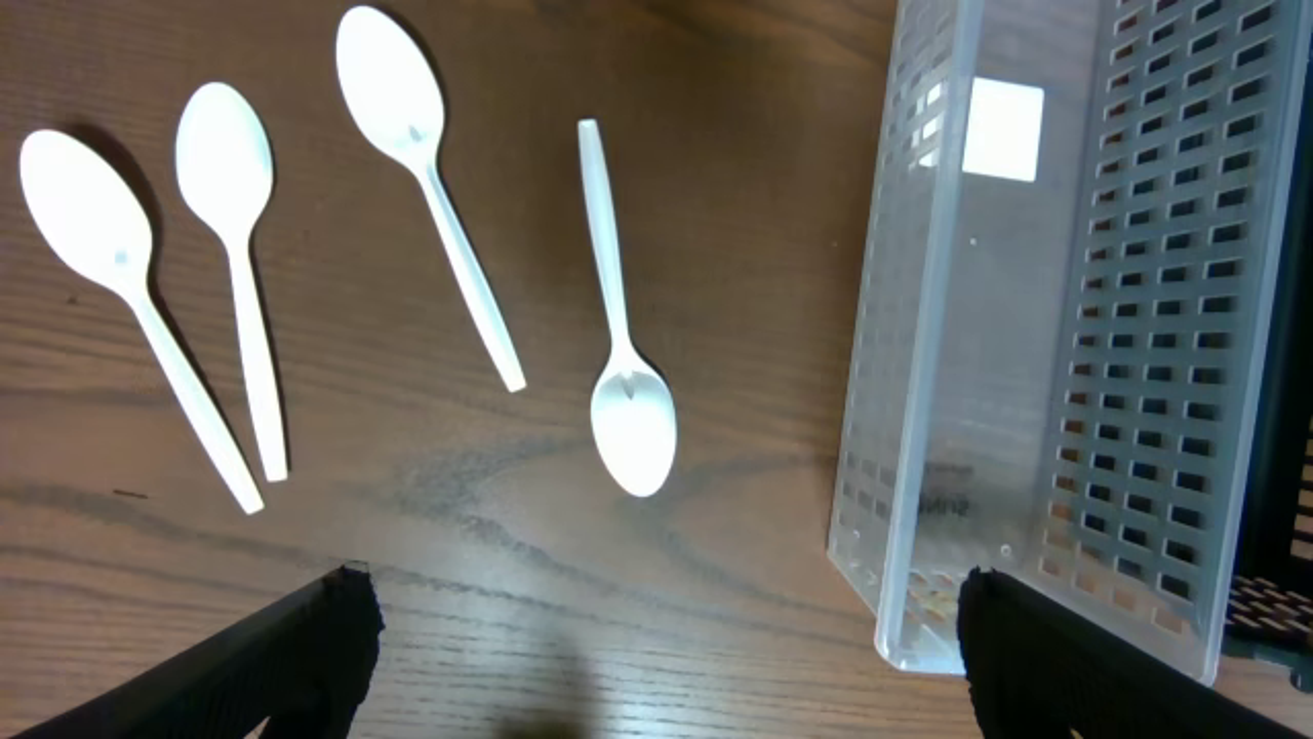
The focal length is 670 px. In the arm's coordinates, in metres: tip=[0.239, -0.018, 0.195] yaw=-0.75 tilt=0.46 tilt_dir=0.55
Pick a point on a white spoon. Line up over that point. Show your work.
White spoon: pixel (637, 428)
Going straight down, the gripper lands at: (598, 440)
Offset right in the picture ≈ 0.018 m
Offset up in the picture ≈ 0.006 m
Picture right, in the arm's axes = (cos(yaw), sin(yaw)) = (cos(-0.75), sin(-0.75)) = (0.732, -0.682)
Picture up, in the arm's axes = (-sin(yaw), cos(yaw)) = (0.682, 0.732)
Move = offset right × picture right + offset up × picture up = 0.018 × (0.732, -0.682) + 0.006 × (0.682, 0.732) = (0.017, -0.008) m
New position = tip + move = (0.239, -0.018) + (0.017, -0.008) = (0.256, -0.026) m
Distance to move = √(0.017² + (-0.008)²) = 0.019 m
Already lined up (within 0.02 m)? 0.019 < 0.02, so yes
